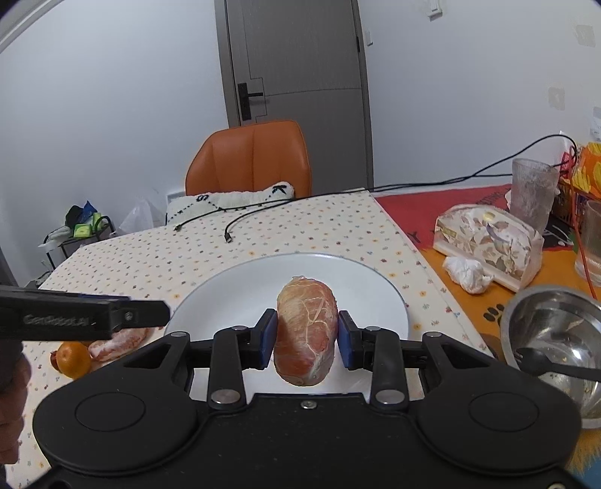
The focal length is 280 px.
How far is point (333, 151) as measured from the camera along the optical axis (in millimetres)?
1736

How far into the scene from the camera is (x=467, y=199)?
51.4 cm

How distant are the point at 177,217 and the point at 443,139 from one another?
103.5cm

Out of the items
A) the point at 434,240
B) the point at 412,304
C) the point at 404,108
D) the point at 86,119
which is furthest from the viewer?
the point at 86,119

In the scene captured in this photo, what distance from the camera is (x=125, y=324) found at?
13.5 centimetres

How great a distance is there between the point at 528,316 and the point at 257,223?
17.29 inches

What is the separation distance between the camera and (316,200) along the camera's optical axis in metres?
0.571

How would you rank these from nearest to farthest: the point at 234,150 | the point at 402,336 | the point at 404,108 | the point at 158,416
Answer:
the point at 158,416 → the point at 402,336 → the point at 234,150 → the point at 404,108

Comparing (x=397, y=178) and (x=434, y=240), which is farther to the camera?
(x=397, y=178)

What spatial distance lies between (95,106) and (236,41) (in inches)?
40.77

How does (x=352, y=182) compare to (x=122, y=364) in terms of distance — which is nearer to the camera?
(x=122, y=364)

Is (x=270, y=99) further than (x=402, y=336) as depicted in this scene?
Yes

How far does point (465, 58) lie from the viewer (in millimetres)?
673

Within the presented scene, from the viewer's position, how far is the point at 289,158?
862 millimetres

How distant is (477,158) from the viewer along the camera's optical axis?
0.791 meters

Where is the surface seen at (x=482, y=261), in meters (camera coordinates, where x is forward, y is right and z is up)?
(0.287, 0.205, -0.016)

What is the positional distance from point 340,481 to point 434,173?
1.239 meters

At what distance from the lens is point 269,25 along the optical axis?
4.232 feet

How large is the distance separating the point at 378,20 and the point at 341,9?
0.357 meters

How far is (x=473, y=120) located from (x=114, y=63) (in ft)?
6.626

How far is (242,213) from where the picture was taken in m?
0.560

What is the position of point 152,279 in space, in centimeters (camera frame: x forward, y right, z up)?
(36.9, -23.2, -4.6)

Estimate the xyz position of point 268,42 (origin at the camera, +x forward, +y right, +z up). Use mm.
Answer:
(1345, -243, 1238)
